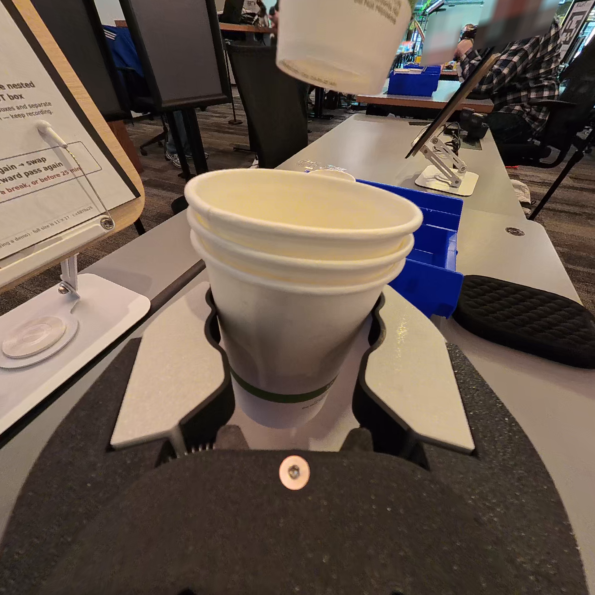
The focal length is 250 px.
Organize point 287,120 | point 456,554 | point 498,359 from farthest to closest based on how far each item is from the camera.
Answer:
point 287,120, point 498,359, point 456,554

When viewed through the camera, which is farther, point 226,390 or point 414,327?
point 414,327

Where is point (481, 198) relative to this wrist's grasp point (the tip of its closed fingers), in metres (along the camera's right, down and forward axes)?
(0.543, -0.284, 0.591)

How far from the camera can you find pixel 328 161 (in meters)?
0.93

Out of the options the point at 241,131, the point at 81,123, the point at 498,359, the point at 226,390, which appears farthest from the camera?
the point at 241,131

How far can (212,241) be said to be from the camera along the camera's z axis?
7.5cm

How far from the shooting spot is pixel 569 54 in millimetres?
1860

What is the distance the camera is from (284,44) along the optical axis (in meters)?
0.12

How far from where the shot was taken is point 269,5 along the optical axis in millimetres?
2866

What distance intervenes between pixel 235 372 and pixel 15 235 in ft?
0.78

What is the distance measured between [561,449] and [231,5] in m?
3.07

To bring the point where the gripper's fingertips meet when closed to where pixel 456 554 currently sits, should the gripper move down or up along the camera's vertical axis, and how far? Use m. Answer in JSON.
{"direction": "down", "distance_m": 0.049}

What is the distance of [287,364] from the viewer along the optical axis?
0.11 m

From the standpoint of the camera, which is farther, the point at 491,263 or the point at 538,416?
the point at 491,263

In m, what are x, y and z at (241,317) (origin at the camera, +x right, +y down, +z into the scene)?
(-0.021, 0.007, 0.094)

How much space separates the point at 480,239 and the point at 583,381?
0.31m

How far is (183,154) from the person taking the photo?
5.688 ft

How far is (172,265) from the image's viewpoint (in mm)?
430

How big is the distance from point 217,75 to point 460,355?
0.98 m

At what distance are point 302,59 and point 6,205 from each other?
0.846 ft

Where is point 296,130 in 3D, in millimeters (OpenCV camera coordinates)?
(-4, -835, 1249)

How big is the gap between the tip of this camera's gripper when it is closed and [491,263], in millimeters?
476

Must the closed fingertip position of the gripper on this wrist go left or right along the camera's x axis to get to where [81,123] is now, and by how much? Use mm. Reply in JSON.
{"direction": "left", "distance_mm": 215}

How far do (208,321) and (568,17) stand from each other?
301.6cm

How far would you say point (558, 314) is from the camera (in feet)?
1.13

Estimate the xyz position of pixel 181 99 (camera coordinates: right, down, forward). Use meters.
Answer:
(-0.321, -0.550, 0.693)

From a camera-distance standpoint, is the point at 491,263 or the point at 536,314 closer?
the point at 536,314
